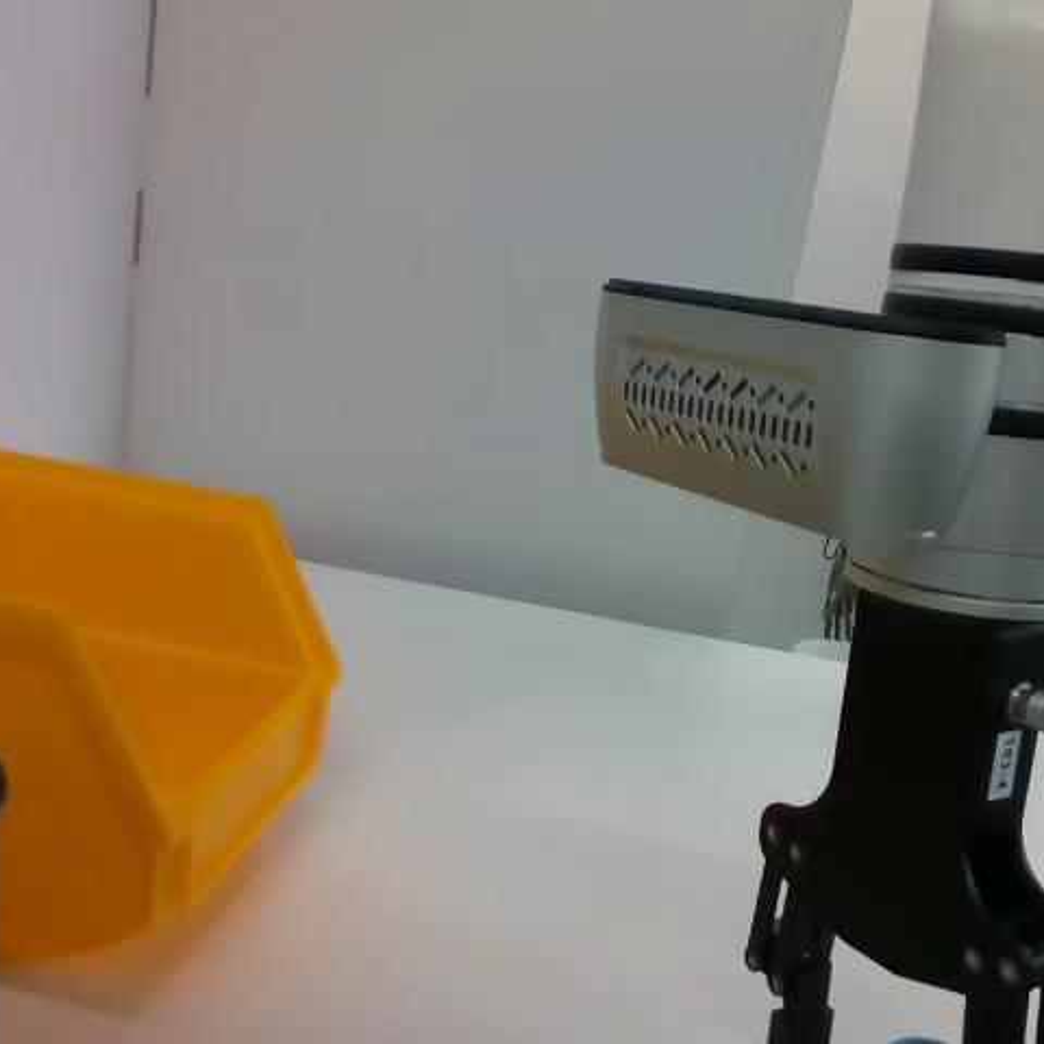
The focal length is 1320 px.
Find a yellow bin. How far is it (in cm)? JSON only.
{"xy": [109, 716], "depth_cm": 35.8}
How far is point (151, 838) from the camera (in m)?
0.365
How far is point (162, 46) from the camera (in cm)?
78.2
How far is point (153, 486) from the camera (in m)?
0.485
